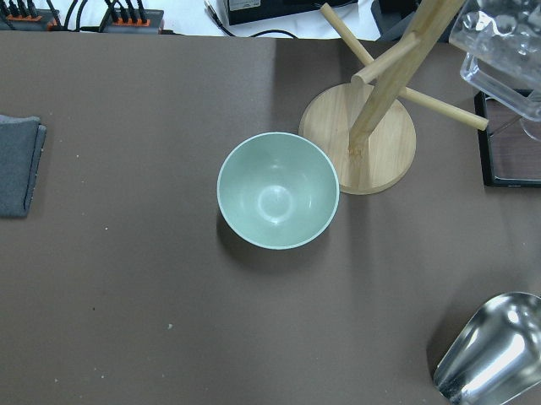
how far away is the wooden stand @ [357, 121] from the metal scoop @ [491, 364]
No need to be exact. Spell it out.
Twelve inches

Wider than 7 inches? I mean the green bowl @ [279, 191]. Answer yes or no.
No

